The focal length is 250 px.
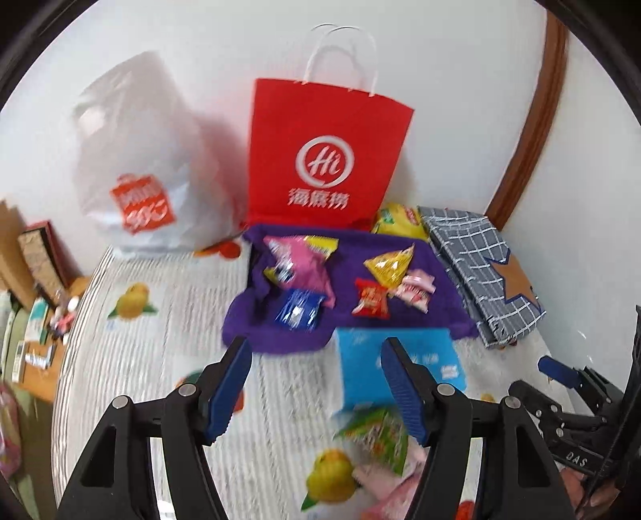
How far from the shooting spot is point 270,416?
0.23m

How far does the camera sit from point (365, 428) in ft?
0.64

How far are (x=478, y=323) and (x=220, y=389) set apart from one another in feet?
1.38

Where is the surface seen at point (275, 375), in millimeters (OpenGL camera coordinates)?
(-46, -110, -262)

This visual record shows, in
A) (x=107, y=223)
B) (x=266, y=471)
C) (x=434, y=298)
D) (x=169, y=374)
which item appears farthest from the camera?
(x=434, y=298)

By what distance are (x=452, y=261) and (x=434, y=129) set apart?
0.29 m

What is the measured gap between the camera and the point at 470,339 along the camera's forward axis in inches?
13.37

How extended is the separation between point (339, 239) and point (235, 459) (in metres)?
0.36

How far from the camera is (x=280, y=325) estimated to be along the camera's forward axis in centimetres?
30.0

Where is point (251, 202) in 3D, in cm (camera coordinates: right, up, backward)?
(-10.1, 12.0, -36.7)

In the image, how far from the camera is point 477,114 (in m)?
0.38

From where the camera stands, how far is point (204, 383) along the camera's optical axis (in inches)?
2.98

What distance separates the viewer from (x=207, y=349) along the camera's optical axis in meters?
0.27

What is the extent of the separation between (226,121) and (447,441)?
1.528 ft

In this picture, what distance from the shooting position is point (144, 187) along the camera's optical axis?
25.1cm

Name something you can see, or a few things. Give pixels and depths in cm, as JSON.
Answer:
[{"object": "red packet", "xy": [371, 302], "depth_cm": 33.2}, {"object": "small blue packet", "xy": [299, 314], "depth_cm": 30.3}, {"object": "white plastic bag", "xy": [144, 172], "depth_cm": 23.2}, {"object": "green snack packet", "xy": [379, 438], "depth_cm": 18.8}, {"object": "red paper bag", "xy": [325, 152], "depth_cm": 32.1}, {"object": "pink bag", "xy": [305, 268], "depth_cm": 31.1}]

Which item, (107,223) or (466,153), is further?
(466,153)

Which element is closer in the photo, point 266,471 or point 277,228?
point 266,471
